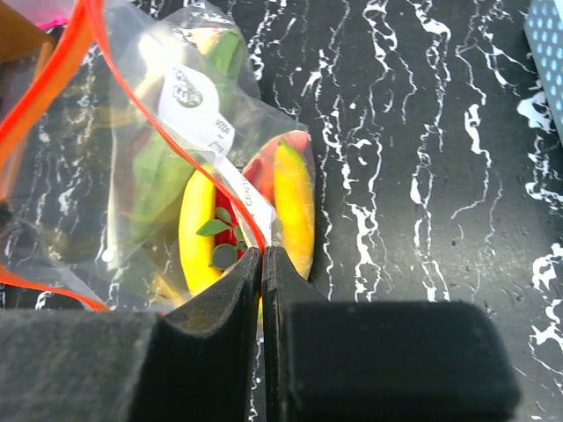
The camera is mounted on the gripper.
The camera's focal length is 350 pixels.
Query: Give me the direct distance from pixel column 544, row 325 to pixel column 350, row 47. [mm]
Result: 343mm
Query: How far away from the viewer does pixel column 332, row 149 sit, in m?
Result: 0.385m
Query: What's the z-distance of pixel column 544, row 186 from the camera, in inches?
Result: 11.9in
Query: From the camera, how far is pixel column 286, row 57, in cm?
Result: 43.6cm
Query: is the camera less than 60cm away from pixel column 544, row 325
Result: Yes
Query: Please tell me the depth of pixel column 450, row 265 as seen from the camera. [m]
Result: 0.316m
